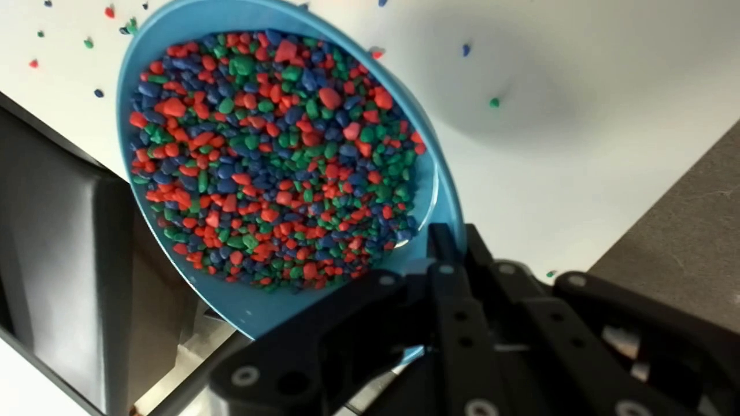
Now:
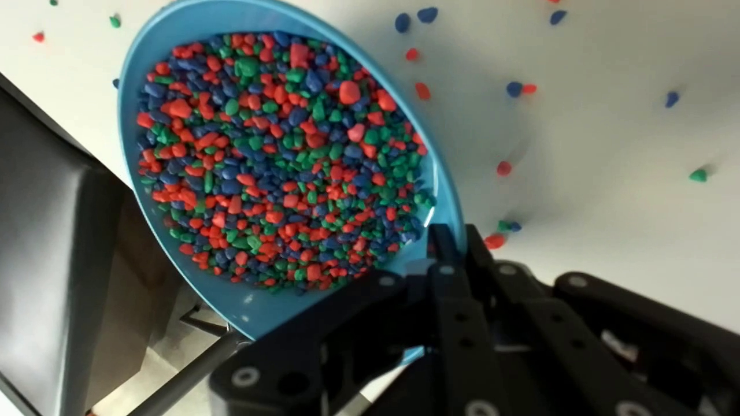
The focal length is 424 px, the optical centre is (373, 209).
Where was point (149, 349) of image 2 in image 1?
[180, 346]
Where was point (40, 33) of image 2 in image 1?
[34, 61]
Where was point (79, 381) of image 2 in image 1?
[118, 378]
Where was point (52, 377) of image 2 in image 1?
[94, 375]
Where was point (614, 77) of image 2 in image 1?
[433, 40]
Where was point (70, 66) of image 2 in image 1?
[62, 84]
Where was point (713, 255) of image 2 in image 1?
[525, 162]
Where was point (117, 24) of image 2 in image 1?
[90, 46]
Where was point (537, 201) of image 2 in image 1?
hidden
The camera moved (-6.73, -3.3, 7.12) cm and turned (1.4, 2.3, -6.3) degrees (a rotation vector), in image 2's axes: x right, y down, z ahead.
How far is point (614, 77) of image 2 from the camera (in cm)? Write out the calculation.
In image 1: (433, 40)
Lens distortion: small
With the camera's turn undone = (433, 40) rotated by (-1.4, -2.3, 6.3) degrees = (433, 59)
Disparity in x = 433 − 614 = -181 px
Pixels from centre = 433 − 373 = 60 px
Depth = (focal length × move right − pixels from centre × move ahead) / disparity = (424 × (-6.73) − 60 × 7.12) / (-181) = (-2853.52 − 427.2) / (-181) = -3280.72 / (-181) = 18.1 cm
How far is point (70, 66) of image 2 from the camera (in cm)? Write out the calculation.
In image 1: (62, 84)
Lens distortion: small
With the camera's turn undone = (62, 84) rotated by (-1.4, -2.3, 6.3) degrees = (53, 57)
Disparity in x = 53 − 70 = -17 px
Pixels from centre = 53 − 373 = -320 px
Depth = (focal length × move right − pixels from centre × move ahead) / disparity = (424 × (-6.73) − (-320) × 7.12) / (-17) = (-2853.52 − (-2278.4)) / (-17) = -575.12 / (-17) = 33.8 cm
